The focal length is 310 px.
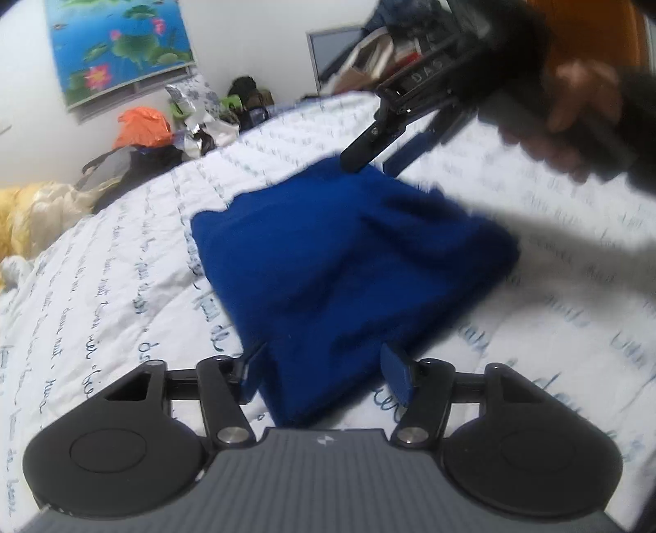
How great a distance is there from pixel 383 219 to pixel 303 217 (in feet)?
0.222

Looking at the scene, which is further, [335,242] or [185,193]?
[185,193]

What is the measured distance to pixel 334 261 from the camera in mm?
206

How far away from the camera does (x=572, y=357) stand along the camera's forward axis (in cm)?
13.6

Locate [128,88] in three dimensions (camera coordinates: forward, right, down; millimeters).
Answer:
(1617, -1483, -1393)

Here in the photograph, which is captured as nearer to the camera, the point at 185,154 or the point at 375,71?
the point at 185,154

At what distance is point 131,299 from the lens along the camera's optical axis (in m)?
0.263

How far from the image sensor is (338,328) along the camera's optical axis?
0.170 meters

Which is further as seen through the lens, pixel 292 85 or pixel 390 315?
pixel 292 85

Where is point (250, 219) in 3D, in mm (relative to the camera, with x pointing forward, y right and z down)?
(270, -69, -50)

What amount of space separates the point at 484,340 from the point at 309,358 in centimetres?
10.6

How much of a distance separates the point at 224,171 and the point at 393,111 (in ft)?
1.439

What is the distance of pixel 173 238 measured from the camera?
351mm

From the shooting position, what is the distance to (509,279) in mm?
197

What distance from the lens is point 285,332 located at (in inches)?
6.73

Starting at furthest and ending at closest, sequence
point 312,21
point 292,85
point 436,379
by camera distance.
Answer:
1. point 292,85
2. point 312,21
3. point 436,379

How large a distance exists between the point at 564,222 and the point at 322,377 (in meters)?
0.276

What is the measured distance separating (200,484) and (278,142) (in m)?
0.662

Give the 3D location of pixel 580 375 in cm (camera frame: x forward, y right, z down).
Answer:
(12.5, 14.9, 5.9)

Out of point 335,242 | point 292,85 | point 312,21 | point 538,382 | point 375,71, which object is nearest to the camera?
point 538,382

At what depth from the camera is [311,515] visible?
39mm

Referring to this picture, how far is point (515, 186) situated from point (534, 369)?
0.248m

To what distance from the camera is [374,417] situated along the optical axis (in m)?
0.145
